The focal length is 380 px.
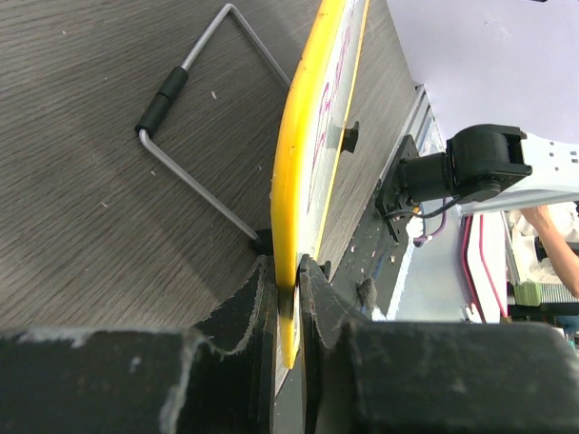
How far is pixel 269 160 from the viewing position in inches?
11.87

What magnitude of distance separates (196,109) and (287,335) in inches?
6.83

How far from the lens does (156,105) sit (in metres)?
0.218

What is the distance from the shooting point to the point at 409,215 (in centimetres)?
51.2

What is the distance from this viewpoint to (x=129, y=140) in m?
0.205

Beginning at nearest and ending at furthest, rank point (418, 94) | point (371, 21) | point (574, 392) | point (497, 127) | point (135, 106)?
point (574, 392) < point (135, 106) < point (497, 127) < point (371, 21) < point (418, 94)

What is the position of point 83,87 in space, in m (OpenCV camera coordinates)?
(-0.104, -0.066, 0.189)

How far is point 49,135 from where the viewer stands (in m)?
0.172

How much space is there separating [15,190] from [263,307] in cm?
13.3

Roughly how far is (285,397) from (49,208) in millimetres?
197

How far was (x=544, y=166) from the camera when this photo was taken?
0.430 metres

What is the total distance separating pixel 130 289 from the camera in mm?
192

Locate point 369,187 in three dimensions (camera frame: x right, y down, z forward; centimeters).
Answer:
(9.8, -3.6, 45.3)

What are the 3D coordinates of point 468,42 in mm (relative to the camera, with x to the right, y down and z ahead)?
(312, -305, 644)

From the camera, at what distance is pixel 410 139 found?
597mm

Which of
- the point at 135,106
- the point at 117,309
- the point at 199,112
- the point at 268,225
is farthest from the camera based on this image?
the point at 268,225

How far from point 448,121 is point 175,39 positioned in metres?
0.642

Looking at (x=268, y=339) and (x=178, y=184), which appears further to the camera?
(x=178, y=184)

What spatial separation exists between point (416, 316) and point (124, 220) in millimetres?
425

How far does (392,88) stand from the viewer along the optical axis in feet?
1.938

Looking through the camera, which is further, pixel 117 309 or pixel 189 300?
pixel 189 300

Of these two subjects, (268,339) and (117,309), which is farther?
(117,309)

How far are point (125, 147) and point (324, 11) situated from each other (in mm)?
146
